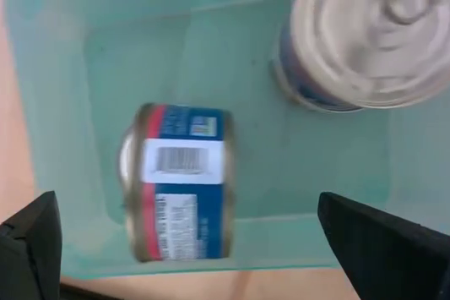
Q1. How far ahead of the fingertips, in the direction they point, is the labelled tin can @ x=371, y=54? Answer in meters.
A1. The labelled tin can @ x=371, y=54: 0.054 meters.

